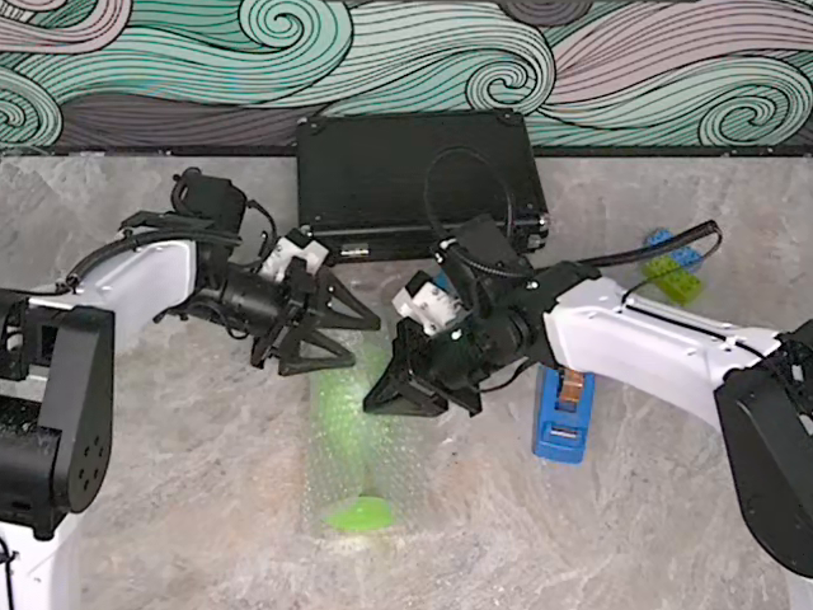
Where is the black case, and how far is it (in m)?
(421, 197), 0.818 m
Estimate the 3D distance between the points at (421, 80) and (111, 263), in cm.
62.9
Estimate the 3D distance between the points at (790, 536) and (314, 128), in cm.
78.6
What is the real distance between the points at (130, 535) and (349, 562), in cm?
21.8
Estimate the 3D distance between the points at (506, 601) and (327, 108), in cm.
65.8
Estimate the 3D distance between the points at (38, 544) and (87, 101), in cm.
74.9
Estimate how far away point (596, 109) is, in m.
1.24
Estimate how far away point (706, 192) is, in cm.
119.9
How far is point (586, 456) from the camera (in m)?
0.96
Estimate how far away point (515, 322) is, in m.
0.73
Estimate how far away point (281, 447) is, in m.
0.96
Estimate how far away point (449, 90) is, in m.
1.22
